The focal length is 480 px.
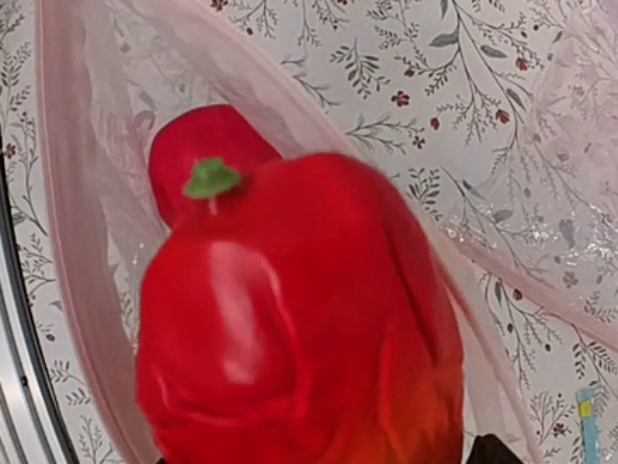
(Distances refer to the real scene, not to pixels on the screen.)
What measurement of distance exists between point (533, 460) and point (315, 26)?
0.461 metres

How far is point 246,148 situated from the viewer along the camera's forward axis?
0.238m

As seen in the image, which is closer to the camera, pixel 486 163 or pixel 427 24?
pixel 486 163

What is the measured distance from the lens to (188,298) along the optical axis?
63 mm

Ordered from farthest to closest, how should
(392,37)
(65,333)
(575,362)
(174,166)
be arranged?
(392,37), (575,362), (65,333), (174,166)

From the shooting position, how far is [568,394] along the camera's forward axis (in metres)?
0.382

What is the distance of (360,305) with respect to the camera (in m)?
0.068

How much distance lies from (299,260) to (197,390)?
2.4cm

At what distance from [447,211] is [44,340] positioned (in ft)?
1.215

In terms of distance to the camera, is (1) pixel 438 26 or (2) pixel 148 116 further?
(1) pixel 438 26

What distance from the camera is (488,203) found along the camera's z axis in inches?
16.34

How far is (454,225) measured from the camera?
40.8 centimetres

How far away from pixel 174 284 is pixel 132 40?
436 mm

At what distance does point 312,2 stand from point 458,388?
450mm

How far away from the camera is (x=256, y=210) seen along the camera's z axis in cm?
6.6

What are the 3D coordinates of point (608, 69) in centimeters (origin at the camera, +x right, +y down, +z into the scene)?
(35.0, -18.8, 46.1)

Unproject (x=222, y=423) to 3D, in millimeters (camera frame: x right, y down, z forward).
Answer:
(-13, 28, 65)

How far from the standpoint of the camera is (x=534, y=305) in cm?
39.8

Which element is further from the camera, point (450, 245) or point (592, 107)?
point (592, 107)

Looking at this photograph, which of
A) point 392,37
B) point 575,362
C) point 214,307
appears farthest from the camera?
point 392,37

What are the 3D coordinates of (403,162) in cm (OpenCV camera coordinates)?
(8.4, -6.2, 41.7)

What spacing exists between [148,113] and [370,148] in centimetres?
20.2

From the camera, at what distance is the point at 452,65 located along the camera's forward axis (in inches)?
17.48
